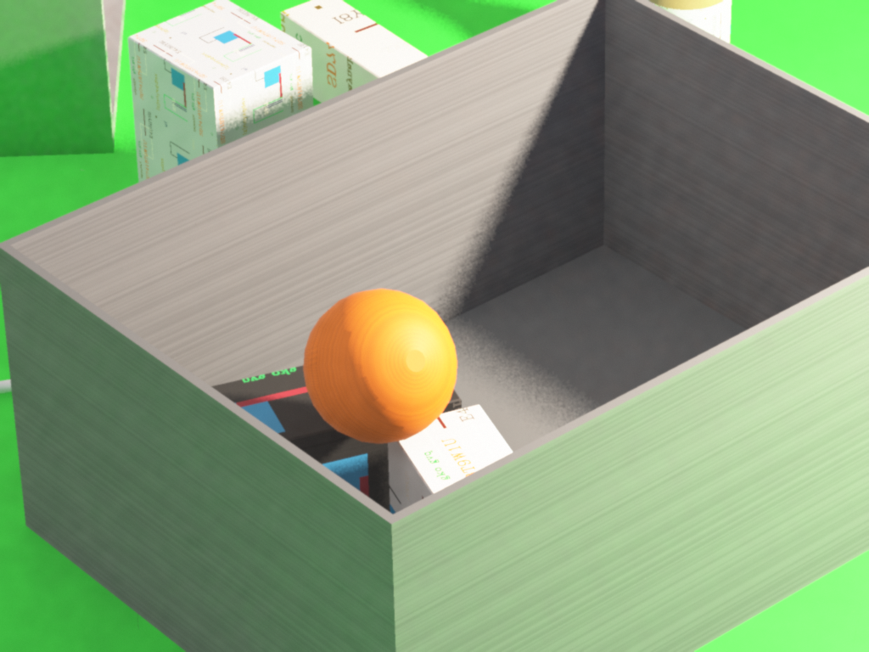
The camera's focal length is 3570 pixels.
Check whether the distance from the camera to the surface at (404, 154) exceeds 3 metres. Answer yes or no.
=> no
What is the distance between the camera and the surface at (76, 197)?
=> 2.09 metres.
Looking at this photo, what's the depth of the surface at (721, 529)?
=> The surface at (721, 529) sits about 1.70 metres away.
